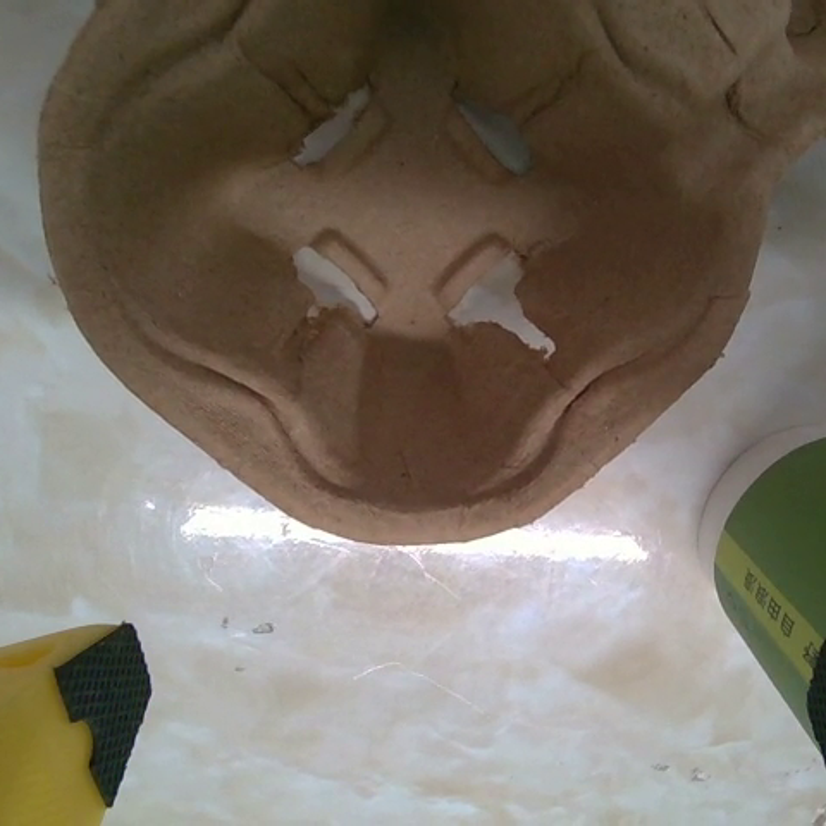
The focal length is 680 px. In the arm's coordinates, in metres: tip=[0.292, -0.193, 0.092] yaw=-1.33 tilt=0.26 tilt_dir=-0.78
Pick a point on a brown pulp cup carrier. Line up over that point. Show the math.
Brown pulp cup carrier: at (400, 258)
Where the gripper would land: (435, 538)
Offset right in the picture ≈ -0.001 m
Offset up in the picture ≈ 0.049 m
Picture right, in the arm's axes = (cos(yaw), sin(yaw)) = (cos(-1.33), sin(-1.33)) = (0.238, -0.971)
Picture up, in the arm's axes = (-sin(yaw), cos(yaw)) = (0.971, 0.238)
Move = offset right · picture right + offset up · picture up = -0.001 · (0.238, -0.971) + 0.049 · (0.971, 0.238) = (0.047, 0.013) m
Goal = tip + move = (0.292, -0.193) + (0.047, 0.013) = (0.339, -0.180) m
Distance to move = √(0.047² + 0.013²) = 0.049 m
Lined up before moving (within 0.02 m)? 0.049 ≥ 0.02, so no
